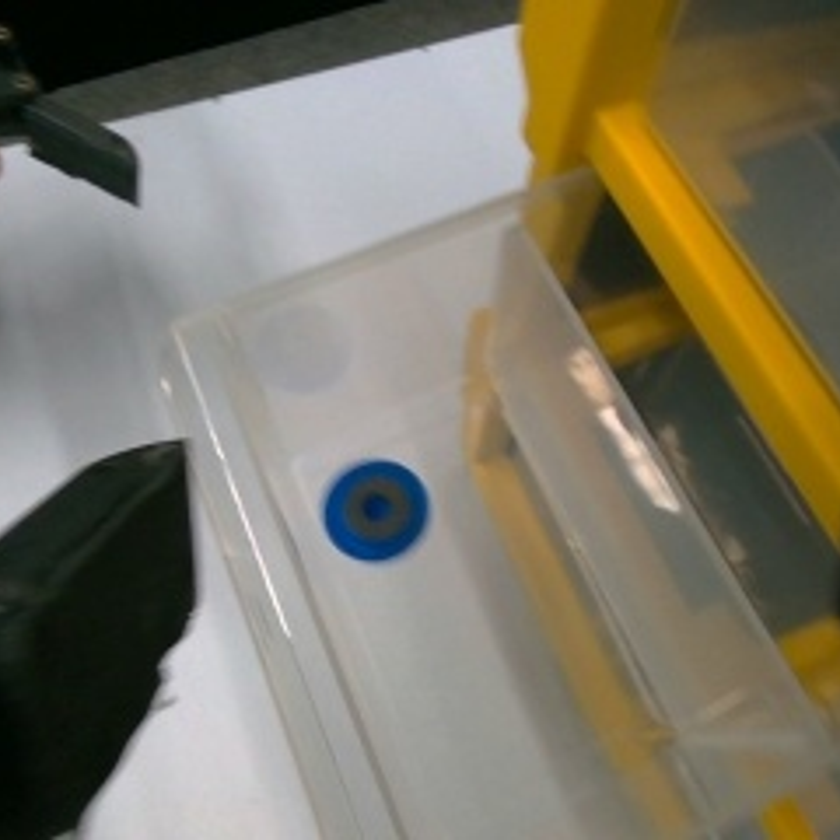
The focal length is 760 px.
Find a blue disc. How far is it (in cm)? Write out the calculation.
Pixel: (376, 512)
Edges: (337, 547), (411, 473)
Apparent size = √((411 − 337)² + (547 − 473)²) = 105 px
Real size ≈ 2.8 cm
Distance = focal length × real size ÷ apparent size = 760 × 2.8 ÷ 105 = 20.3 cm
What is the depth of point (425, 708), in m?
0.307
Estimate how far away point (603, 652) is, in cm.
29.9
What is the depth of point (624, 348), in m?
0.236
